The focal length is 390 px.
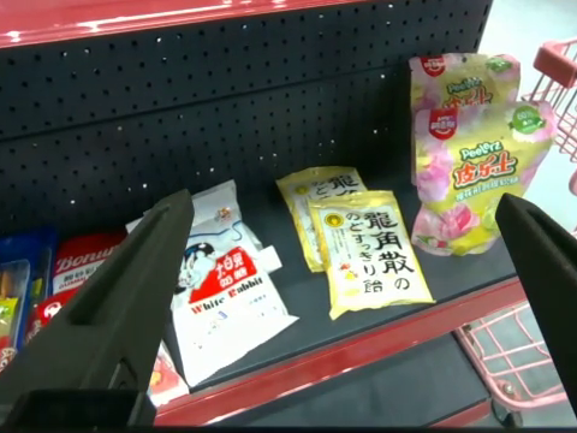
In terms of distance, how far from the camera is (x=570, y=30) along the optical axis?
7.876 feet

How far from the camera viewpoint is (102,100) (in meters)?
0.490

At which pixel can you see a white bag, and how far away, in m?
(222,295), 0.469 m

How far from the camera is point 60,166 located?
52.7 cm

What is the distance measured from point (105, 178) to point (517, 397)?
0.879m

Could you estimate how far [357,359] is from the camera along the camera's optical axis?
481 millimetres

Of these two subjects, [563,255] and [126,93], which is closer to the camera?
[563,255]

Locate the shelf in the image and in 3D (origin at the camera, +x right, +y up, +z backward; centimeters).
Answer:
(331, 108), at (6.4, 15.9, -58.3)

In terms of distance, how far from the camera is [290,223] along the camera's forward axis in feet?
1.919

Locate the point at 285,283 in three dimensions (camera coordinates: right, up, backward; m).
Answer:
(-0.003, -0.088, -0.516)

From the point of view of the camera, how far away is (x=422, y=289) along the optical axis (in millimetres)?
489

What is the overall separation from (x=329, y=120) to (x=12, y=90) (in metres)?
0.392

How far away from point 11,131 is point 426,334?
562 mm

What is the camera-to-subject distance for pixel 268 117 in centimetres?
56.5

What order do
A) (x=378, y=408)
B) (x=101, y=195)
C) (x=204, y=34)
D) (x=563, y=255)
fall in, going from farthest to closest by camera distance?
1. (x=378, y=408)
2. (x=101, y=195)
3. (x=204, y=34)
4. (x=563, y=255)

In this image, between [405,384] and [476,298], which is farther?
[405,384]

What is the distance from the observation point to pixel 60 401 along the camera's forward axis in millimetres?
65

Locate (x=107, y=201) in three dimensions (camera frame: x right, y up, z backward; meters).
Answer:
(-0.256, 0.021, -0.580)

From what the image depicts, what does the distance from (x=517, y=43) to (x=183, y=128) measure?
8.152 ft
